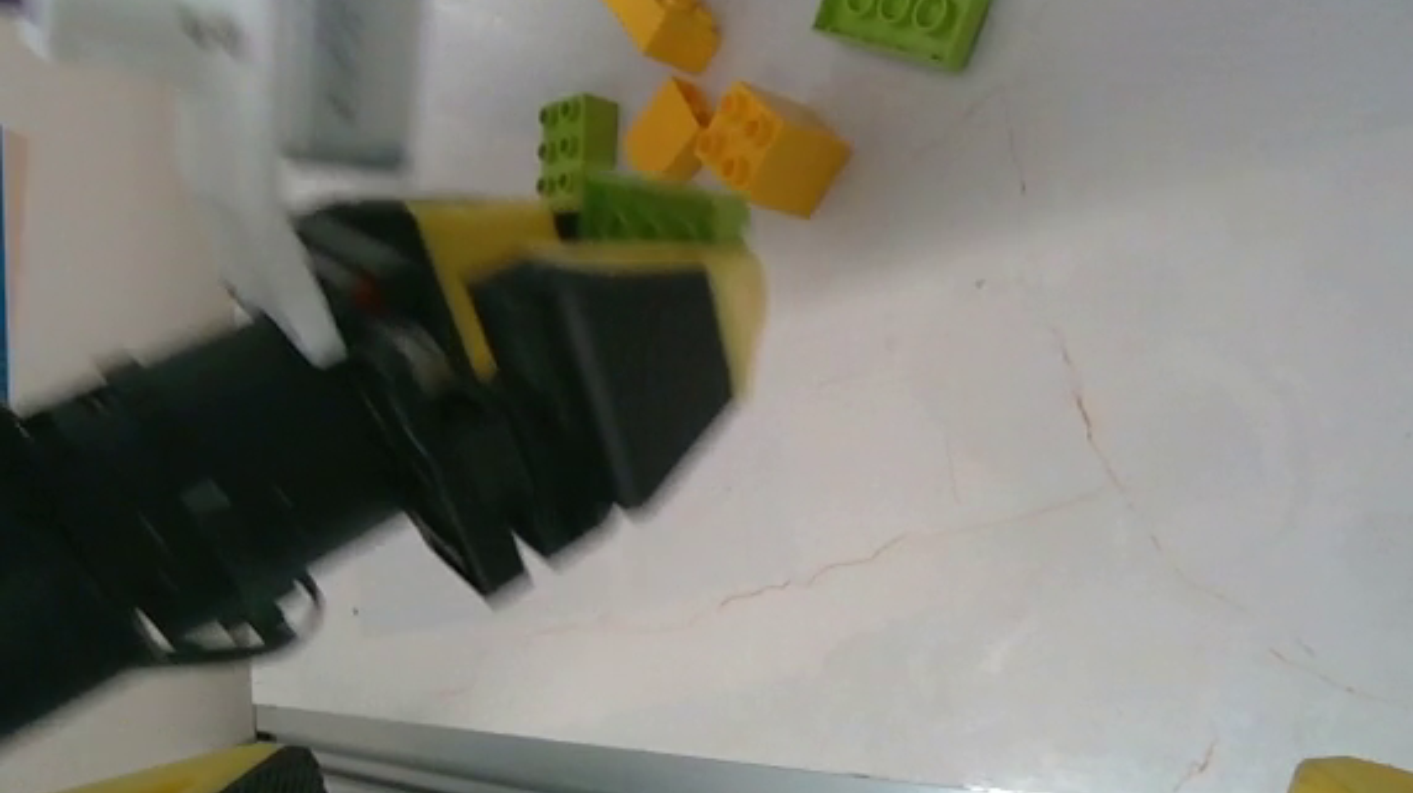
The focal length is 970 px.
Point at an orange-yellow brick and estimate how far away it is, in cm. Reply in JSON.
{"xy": [767, 144], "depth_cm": 33.3}
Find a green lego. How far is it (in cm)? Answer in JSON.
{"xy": [579, 124], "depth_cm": 43.3}
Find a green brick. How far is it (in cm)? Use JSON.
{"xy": [902, 3], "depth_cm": 33.1}
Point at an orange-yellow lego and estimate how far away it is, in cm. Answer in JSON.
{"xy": [660, 139], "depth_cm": 40.1}
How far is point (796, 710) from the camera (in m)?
0.373
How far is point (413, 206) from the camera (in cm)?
24.6
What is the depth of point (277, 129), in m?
0.173
